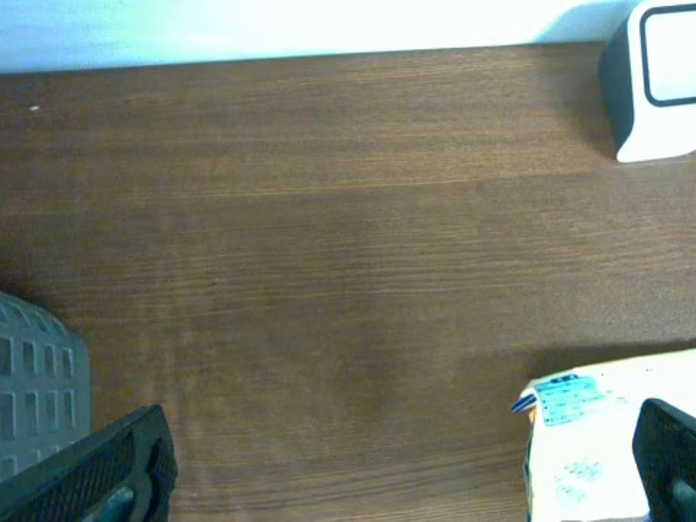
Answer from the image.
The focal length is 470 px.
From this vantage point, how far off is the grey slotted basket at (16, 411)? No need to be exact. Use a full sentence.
The camera is separated from the grey slotted basket by 30 cm.
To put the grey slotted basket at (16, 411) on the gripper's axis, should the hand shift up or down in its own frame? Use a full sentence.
To aim directly at the grey slotted basket at (16, 411), the end effector must shift, in its own frame, down.
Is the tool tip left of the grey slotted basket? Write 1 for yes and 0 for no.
0
